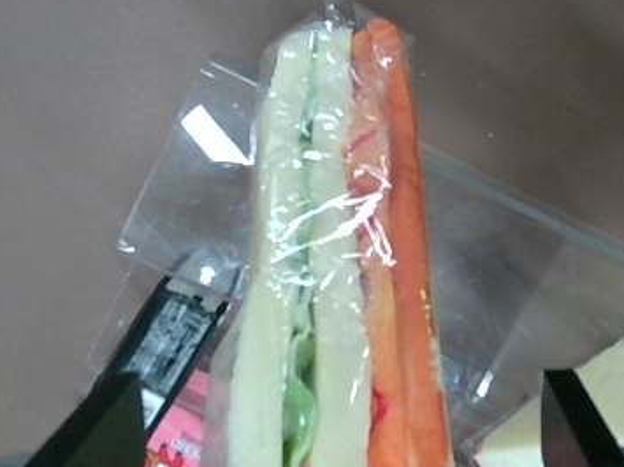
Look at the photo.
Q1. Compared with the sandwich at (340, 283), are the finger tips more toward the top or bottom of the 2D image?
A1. The finger tips are closer to the bottom edge than the sandwich at (340, 283).

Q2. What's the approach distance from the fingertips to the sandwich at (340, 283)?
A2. Close to 0.8 in.

